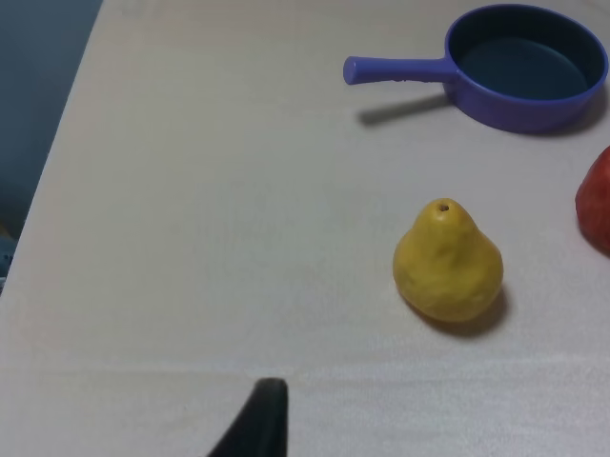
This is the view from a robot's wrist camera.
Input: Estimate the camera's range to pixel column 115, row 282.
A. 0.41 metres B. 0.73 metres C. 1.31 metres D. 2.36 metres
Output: A
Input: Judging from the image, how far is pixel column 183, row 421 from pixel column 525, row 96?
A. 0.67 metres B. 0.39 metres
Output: B
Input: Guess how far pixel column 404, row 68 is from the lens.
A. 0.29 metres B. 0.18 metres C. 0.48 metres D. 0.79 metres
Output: C
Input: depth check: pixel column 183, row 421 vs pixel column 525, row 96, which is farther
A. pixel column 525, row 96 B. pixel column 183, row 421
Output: A
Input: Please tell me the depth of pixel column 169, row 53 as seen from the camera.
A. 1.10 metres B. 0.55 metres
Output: B
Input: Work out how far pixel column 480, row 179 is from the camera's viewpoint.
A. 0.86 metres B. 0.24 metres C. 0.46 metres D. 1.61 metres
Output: C
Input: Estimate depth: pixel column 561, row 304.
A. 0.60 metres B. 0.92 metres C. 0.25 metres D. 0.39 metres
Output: D
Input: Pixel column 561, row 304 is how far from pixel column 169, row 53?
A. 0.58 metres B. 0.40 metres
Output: B
